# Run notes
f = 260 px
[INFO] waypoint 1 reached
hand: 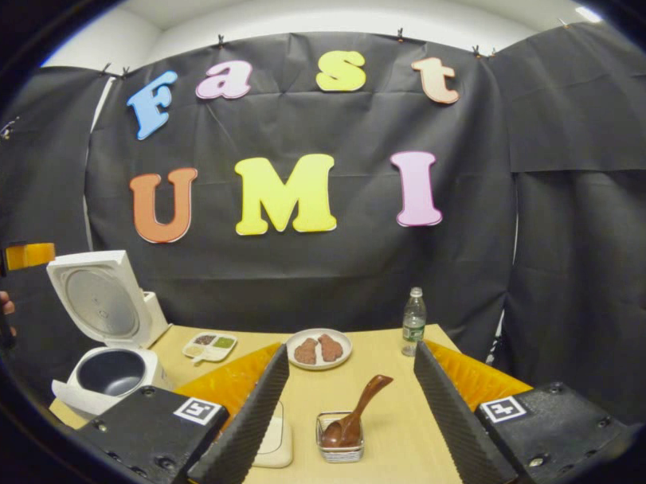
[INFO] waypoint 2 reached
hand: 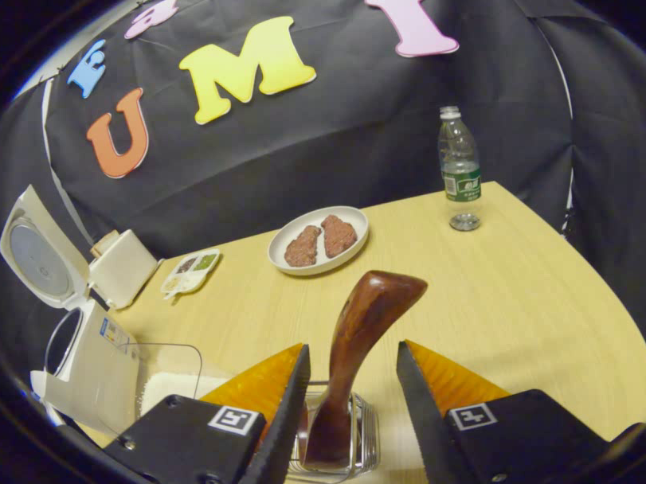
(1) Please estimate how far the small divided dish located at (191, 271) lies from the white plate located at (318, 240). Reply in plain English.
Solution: The segment joining the small divided dish located at (191, 271) and the white plate located at (318, 240) has a length of 342 mm.
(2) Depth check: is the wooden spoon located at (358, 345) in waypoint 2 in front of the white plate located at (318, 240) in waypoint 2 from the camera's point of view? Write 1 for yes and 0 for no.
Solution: 1
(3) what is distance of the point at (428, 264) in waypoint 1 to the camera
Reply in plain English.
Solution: The point at (428, 264) in waypoint 1 is at a depth of 923 mm.
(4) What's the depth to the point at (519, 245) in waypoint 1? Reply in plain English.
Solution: The image puts the point at (519, 245) in waypoint 1 at a depth of 867 mm.
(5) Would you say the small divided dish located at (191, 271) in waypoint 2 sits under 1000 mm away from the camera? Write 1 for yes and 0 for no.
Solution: 1
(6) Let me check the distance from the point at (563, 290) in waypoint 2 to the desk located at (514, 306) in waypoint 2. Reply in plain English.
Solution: The straight-line distance between the point at (563, 290) in waypoint 2 and the desk located at (514, 306) in waypoint 2 is 79 mm.
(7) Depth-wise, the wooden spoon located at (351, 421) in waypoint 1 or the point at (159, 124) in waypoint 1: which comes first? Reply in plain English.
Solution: Of the two, the wooden spoon located at (351, 421) in waypoint 1 and the point at (159, 124) in waypoint 1, the one nearest the camera is the wooden spoon located at (351, 421) in waypoint 1.
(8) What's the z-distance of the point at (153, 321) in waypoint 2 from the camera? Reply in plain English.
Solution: The camera is separated from the point at (153, 321) in waypoint 2 by 471 mm.
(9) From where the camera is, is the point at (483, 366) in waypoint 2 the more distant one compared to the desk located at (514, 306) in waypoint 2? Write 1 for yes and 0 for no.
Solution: 0
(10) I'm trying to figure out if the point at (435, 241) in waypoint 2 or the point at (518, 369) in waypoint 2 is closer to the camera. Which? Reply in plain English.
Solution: In the depth comparison of the point at (435, 241) in waypoint 2 and the point at (518, 369) in waypoint 2, the closer one is the point at (518, 369) in waypoint 2.
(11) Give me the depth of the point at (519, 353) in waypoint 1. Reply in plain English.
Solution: Relative to the camera, the point at (519, 353) in waypoint 1 sits at a depth of 785 mm.
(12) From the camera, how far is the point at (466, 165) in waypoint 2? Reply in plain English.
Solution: From where the picture was taken, the point at (466, 165) in waypoint 2 is about 312 mm away.
